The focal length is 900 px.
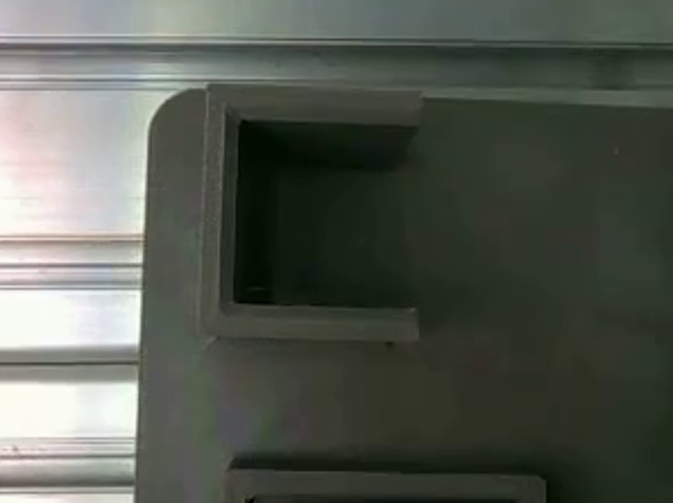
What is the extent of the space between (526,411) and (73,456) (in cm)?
8.9

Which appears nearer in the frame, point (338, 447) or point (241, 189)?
point (241, 189)

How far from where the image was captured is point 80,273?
0.178 metres

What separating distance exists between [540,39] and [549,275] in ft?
0.161

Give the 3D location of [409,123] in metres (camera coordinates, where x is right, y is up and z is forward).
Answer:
(0.011, 0.020, 0.138)

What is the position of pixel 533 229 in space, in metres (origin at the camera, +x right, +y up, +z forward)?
(0.038, 0.004, 0.176)

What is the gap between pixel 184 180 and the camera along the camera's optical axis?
17.4 cm

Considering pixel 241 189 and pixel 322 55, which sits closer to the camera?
pixel 241 189

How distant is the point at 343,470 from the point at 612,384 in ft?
0.180

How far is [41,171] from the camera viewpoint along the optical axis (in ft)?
0.582

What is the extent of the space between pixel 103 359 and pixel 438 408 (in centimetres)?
6.6

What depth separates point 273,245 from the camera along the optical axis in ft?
0.565

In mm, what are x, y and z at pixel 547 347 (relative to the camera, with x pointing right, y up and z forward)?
(41, -19, 174)

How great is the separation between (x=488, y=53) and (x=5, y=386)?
0.387 feet

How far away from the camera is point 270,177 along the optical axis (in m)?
0.172

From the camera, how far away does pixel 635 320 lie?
17.6cm

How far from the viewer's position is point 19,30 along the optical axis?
7.09 inches

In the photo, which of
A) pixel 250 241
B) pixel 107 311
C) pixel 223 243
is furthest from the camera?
pixel 107 311

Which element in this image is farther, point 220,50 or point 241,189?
point 220,50

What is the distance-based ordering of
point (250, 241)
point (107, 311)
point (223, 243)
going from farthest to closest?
point (107, 311)
point (250, 241)
point (223, 243)

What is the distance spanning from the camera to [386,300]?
17.4 cm

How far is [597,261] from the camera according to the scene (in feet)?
0.578
